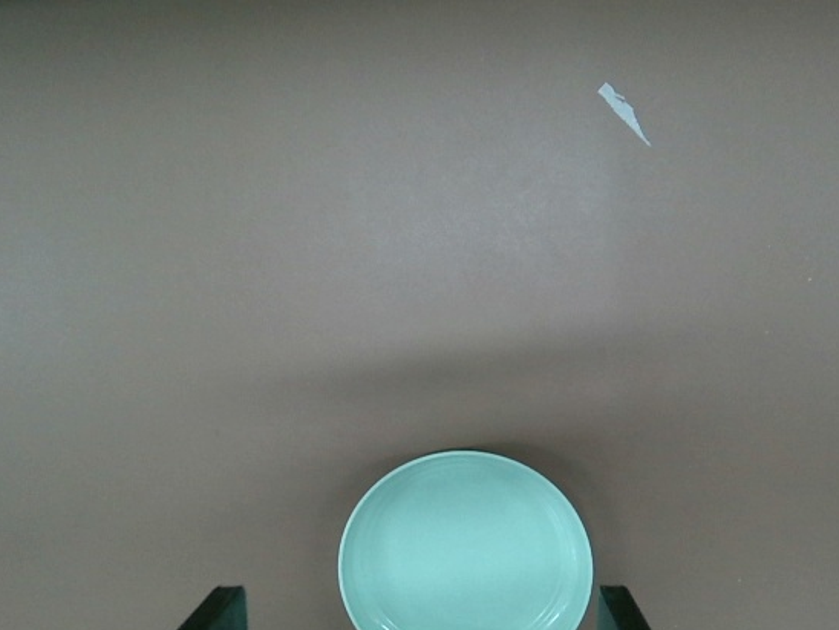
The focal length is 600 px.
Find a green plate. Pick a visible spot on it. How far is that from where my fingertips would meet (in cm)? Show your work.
Where the fingertips would meet: at (423, 599), depth: about 16.4 cm
Green plate: at (464, 566), depth: about 47.5 cm
Forward = object depth - fingertip depth = 47.5 - 16.4 = 31.1 cm
Right of the fingertips: about 1.3 cm
Down from the fingertips: about 9.1 cm
Total distance = sqrt(forward^2 + right^2 + down^2) = sqrt(31.1^2 + 1.3^2 + 9.1^2) = 32.4 cm
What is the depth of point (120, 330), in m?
0.453
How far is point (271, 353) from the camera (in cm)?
45.4
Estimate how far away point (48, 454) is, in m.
0.472
